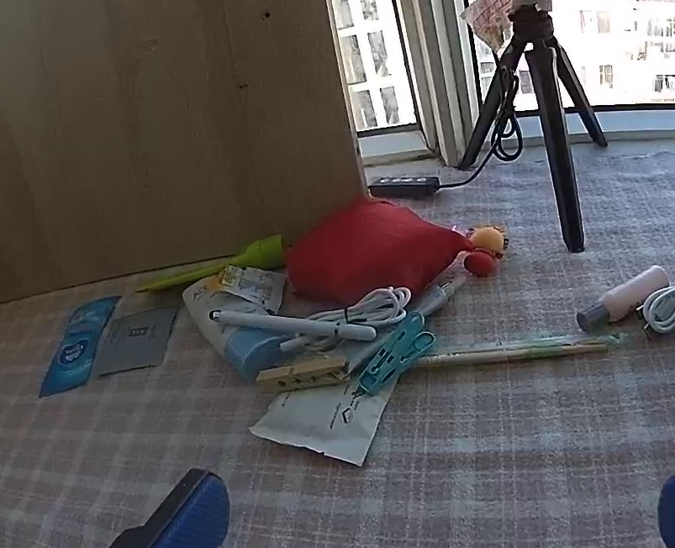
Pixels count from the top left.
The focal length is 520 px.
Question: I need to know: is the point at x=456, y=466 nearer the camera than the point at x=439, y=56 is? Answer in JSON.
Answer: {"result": true}

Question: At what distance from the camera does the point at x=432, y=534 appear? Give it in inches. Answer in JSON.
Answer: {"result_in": 8.9}

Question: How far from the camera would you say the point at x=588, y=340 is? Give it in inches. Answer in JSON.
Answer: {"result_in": 11.2}

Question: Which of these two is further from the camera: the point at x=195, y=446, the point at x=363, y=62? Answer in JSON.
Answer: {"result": "point at x=363, y=62"}

